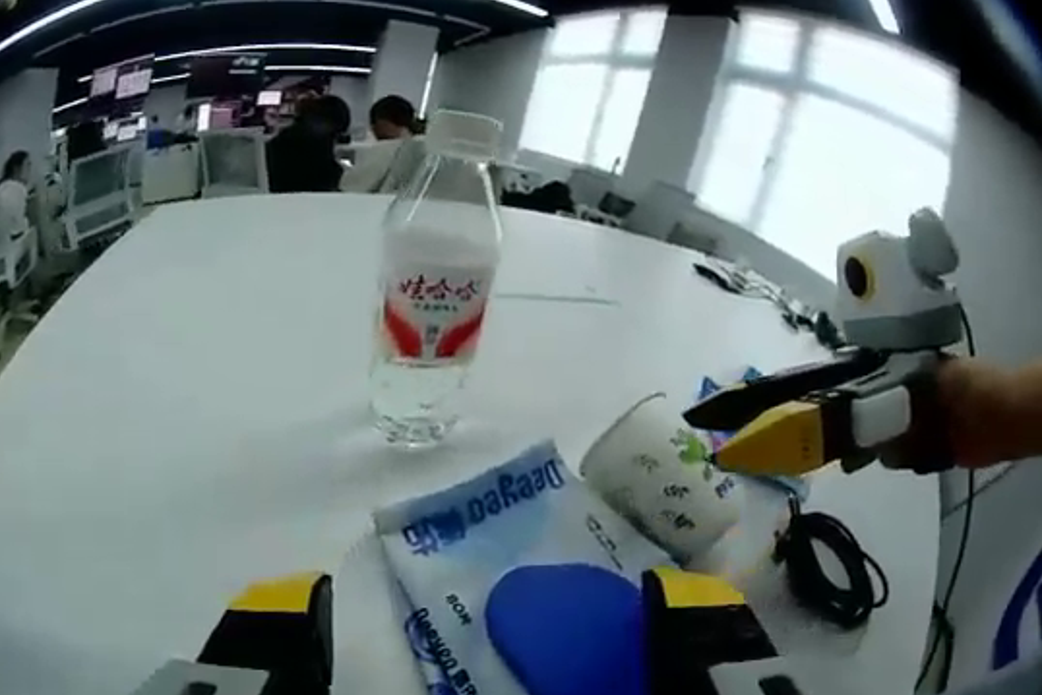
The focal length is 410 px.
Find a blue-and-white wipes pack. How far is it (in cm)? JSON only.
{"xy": [525, 512], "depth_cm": 19.6}
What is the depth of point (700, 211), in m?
2.26
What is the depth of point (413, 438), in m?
0.23
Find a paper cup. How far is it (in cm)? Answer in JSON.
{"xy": [647, 467], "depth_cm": 18.5}
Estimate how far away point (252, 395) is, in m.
0.24
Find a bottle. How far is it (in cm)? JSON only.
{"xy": [440, 227], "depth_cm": 15.9}
